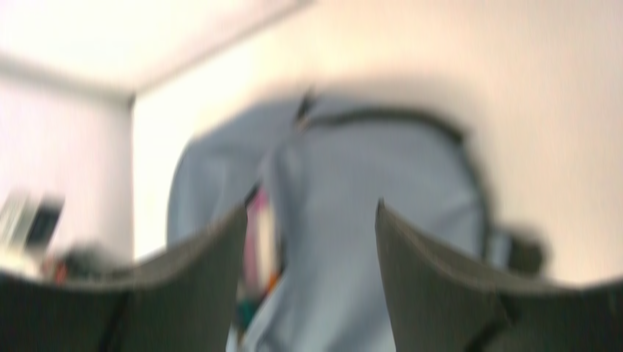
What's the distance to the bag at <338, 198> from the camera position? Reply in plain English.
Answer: It's about 32.2 centimeters away.
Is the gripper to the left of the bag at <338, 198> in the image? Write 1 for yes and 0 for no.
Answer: 1
